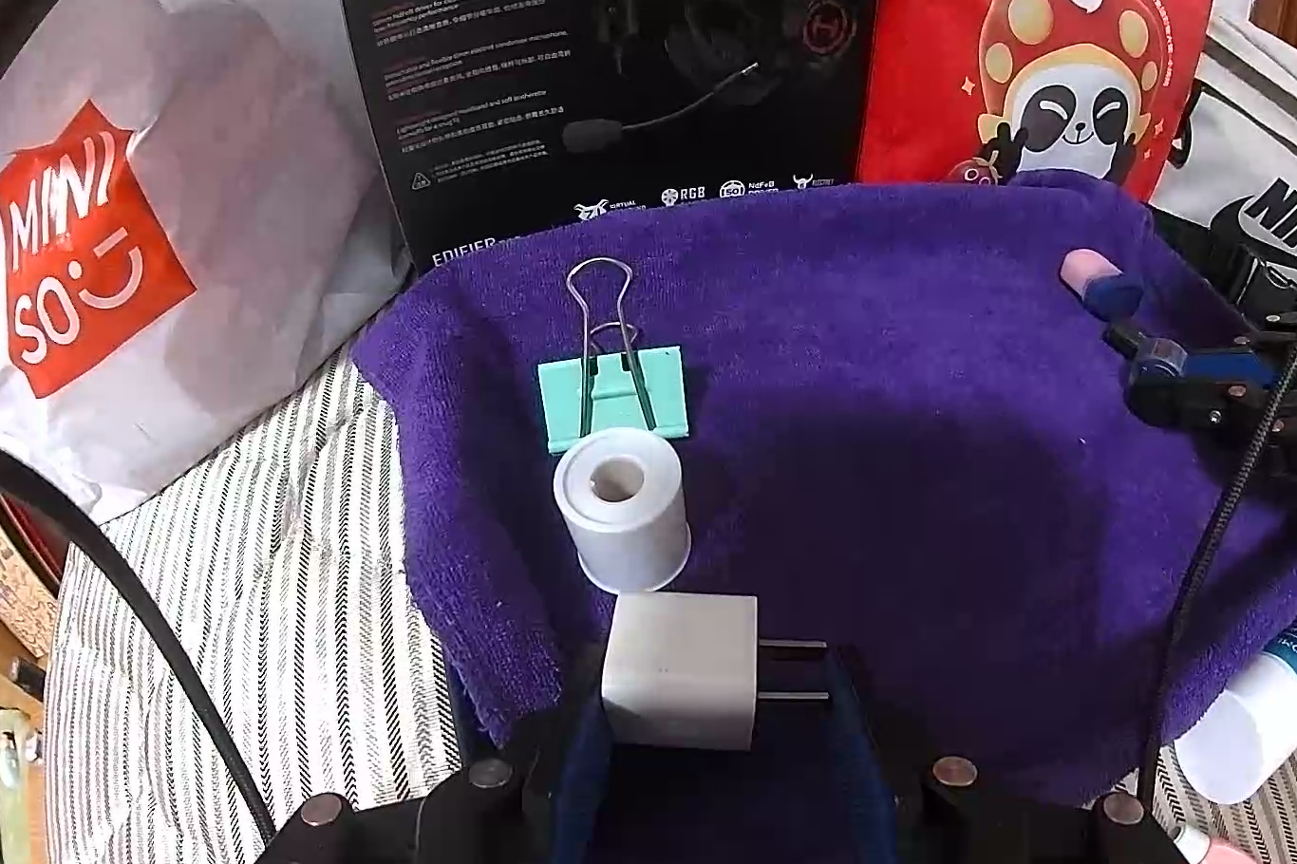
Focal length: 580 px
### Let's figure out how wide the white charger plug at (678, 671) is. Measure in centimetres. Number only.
2.8

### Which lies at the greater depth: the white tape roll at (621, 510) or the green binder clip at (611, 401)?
green binder clip

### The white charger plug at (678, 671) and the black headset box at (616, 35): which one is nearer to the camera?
white charger plug

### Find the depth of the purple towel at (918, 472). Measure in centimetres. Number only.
16.4

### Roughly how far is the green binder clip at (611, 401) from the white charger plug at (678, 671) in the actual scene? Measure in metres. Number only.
0.086

